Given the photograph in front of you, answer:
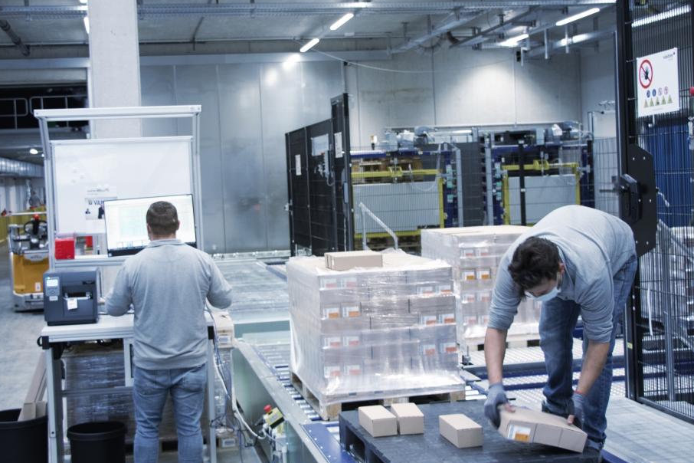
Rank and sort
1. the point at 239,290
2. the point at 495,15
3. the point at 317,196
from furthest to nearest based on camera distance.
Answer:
the point at 495,15
the point at 317,196
the point at 239,290

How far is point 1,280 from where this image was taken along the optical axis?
63.4 ft

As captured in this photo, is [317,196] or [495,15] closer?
[317,196]

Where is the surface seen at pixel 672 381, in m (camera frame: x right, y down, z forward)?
(1.97, 0.91, 5.17)

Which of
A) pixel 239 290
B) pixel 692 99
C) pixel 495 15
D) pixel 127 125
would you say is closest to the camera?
pixel 692 99

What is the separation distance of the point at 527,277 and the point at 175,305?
7.64 feet

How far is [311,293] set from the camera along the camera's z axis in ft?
18.3

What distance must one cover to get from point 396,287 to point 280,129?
14806 millimetres

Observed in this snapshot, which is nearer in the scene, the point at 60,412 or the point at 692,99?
the point at 692,99

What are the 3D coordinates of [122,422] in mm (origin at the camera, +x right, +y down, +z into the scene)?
(-1579, 1341, 5926)

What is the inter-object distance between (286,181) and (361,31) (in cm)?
390

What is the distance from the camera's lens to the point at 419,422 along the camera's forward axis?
417 centimetres

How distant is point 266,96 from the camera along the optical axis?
65.0 feet

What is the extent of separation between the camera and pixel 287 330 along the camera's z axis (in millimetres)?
8384

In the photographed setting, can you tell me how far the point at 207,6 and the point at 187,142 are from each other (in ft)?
27.7

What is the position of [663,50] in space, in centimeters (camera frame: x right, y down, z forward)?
(183, -104, 489)

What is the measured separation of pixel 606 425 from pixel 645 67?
2196mm

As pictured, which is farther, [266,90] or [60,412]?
[266,90]

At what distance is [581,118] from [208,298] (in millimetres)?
17459

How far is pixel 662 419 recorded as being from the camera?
492 centimetres

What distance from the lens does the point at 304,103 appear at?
65.5ft

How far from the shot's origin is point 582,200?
14.7 m

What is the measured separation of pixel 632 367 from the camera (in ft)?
17.5
